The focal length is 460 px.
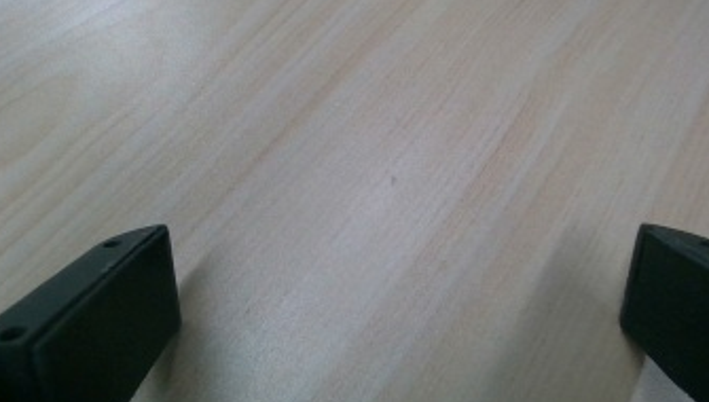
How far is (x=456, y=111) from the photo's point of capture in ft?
0.406

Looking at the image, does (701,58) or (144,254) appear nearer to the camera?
(144,254)

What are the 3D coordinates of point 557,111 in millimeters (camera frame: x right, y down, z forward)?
(54, -24, 123)

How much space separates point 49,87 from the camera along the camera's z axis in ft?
0.421

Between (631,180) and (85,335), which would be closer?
(85,335)

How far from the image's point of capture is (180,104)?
0.411 feet

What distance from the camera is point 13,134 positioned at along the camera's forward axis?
0.121 meters

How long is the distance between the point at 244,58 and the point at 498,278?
0.302ft

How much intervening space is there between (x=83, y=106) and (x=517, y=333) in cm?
12.4

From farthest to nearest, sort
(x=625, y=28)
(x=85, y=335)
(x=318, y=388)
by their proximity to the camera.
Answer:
(x=625, y=28)
(x=318, y=388)
(x=85, y=335)

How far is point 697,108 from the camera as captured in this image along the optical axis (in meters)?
0.123

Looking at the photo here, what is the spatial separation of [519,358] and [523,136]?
0.057 meters

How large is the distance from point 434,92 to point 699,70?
2.99 inches

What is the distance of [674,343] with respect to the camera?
74 millimetres

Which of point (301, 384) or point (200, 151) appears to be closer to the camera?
point (301, 384)

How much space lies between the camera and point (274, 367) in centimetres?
9.3

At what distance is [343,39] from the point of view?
0.448ft

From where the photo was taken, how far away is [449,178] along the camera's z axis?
11.4cm

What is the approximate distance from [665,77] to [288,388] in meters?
0.129

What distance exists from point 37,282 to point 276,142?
0.063m

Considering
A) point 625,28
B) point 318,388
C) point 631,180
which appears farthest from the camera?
point 625,28

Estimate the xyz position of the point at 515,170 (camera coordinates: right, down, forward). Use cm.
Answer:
(4.0, -0.8, 11.4)

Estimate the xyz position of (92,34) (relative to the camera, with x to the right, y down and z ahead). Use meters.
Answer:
(-0.079, -0.050, 0.138)
